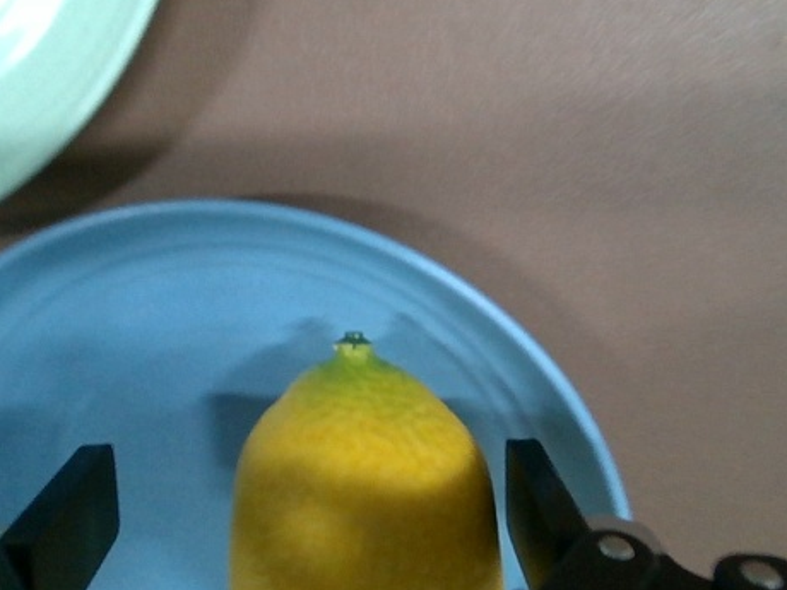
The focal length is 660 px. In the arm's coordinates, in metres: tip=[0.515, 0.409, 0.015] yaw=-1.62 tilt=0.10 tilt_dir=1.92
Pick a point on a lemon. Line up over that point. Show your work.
Lemon: at (363, 496)
Going straight down, the gripper lands at: (313, 450)
Gap right in the image ≈ 0.015 m
Gap up in the image ≈ 0.011 m (measured in the arm's xy plane; from this camera angle, the point appears below the landing spot)
Image right, in the arm's axes = (cos(yaw), sin(yaw)) = (cos(-1.62), sin(-1.62)) = (-0.049, -0.999)
Image up, in the arm's axes = (-sin(yaw), cos(yaw)) = (0.999, -0.049)
Move = gap right × image right + gap up × image up = 0.015 × (-0.049, -0.999) + 0.011 × (0.999, -0.049) = (0.010, -0.016) m
Goal = tip + move = (0.515, 0.409) + (0.010, -0.016) = (0.525, 0.393) m
Length of the move = √(0.010² + (-0.016)²) = 0.019 m
Lined up before the move (within 0.02 m)? 0.019 < 0.02, so yes
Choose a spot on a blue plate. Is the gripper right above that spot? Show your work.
Blue plate: at (64, 361)
Going straight down, the gripper lands at: (313, 450)
Gap right in the image ≈ -0.066 m
Gap up in the image ≈ 0.019 m
Image right, in the arm's axes = (cos(yaw), sin(yaw)) = (cos(-1.62), sin(-1.62)) = (-0.049, -0.999)
Image up, in the arm's axes = (-sin(yaw), cos(yaw)) = (0.999, -0.049)
Move = gap right × image right + gap up × image up = -0.066 × (-0.049, -0.999) + 0.019 × (0.999, -0.049) = (0.022, 0.065) m
Goal = tip + move = (0.515, 0.409) + (0.022, 0.065) = (0.537, 0.474) m
Length of the move = √(0.022² + 0.065²) = 0.069 m
Lined up (within 0.02 m)? 0.069 ≥ 0.02, so no
